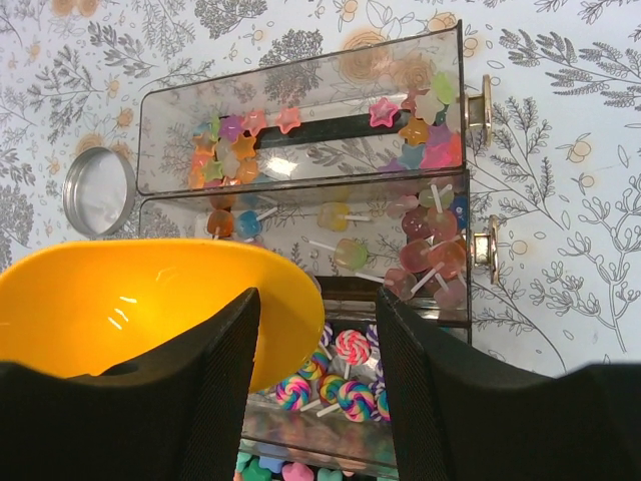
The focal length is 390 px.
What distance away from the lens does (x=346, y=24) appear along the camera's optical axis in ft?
0.983

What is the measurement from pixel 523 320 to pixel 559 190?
0.272ft

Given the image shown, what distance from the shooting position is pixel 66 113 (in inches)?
16.17

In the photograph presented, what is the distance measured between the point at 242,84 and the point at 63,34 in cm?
24.7

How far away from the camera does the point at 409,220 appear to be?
26.6cm

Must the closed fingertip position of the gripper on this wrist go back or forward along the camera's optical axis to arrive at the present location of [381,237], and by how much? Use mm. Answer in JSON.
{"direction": "forward", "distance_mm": 130}

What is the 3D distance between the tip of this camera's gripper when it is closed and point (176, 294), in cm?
5.7

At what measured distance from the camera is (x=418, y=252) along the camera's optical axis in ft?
0.854

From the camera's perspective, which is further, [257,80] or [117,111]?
[117,111]

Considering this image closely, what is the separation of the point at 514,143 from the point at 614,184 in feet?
0.201

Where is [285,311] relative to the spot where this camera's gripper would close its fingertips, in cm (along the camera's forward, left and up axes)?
(-0.2, 1.2, -0.6)

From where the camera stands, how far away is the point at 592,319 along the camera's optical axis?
23.1 centimetres

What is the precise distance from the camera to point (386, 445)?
0.252 metres

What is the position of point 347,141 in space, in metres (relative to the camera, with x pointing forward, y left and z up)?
(0.293, -0.019, 0.077)

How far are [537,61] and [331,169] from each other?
0.152 m

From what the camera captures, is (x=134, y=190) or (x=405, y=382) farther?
(x=134, y=190)

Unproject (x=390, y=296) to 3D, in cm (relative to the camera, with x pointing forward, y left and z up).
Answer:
(13.2, -2.3, -1.7)

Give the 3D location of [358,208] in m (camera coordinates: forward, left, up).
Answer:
(0.284, -0.027, 0.026)

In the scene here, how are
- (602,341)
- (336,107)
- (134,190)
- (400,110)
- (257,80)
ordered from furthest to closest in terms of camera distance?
(134,190) > (257,80) > (336,107) > (400,110) > (602,341)

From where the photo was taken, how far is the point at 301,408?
0.285m

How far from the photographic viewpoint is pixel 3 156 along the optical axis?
446mm

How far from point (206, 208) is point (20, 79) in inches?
12.51

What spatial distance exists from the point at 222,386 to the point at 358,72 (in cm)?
26.4

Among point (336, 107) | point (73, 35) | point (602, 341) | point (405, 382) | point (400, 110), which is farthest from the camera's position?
point (73, 35)

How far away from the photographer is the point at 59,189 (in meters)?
0.408

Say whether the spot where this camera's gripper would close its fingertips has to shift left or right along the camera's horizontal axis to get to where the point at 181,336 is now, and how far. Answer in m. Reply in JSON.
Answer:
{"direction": "left", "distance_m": 0.033}

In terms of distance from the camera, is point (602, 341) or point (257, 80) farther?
point (257, 80)
